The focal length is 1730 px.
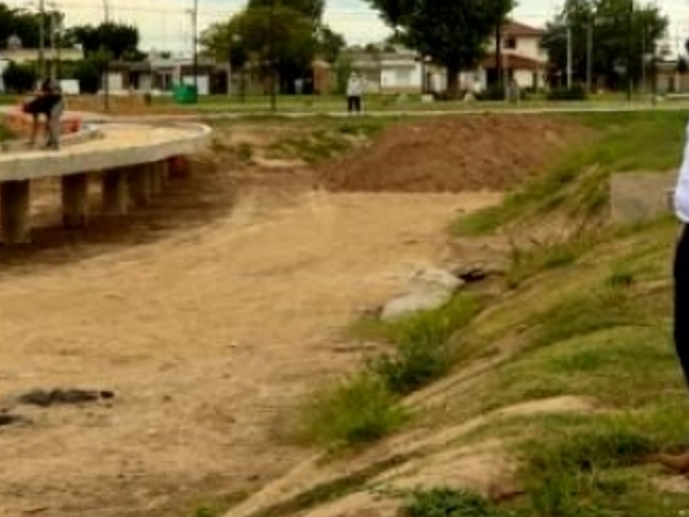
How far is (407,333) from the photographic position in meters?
17.1

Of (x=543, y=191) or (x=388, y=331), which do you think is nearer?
(x=388, y=331)

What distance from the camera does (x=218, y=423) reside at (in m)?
14.0

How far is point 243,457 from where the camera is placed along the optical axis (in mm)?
12696

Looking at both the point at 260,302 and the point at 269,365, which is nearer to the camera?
the point at 269,365

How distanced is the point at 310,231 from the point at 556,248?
12270mm

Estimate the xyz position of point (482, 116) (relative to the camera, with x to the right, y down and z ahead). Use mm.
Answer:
(4631, -4779, 57978)

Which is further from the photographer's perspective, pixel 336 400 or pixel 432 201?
pixel 432 201

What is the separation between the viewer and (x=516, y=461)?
7.68 m

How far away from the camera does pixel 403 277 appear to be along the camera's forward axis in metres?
24.6

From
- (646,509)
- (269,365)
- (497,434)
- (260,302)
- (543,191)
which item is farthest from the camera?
(543,191)

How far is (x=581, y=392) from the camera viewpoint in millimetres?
9445

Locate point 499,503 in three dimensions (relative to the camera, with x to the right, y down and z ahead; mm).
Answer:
(630, 996, 7186)

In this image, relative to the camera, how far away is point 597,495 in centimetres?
709

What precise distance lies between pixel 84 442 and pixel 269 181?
3468cm

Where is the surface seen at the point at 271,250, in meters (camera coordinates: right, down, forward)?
(-1.28, -0.15, 30.20)

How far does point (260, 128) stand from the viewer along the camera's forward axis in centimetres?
5559

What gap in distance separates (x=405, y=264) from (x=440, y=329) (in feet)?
31.7

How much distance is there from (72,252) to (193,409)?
58.5 feet

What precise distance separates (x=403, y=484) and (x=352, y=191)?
35.8 meters

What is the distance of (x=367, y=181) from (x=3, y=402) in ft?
97.8

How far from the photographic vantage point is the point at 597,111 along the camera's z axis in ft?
203

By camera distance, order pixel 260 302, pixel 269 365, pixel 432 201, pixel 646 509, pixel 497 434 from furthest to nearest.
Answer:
1. pixel 432 201
2. pixel 260 302
3. pixel 269 365
4. pixel 497 434
5. pixel 646 509
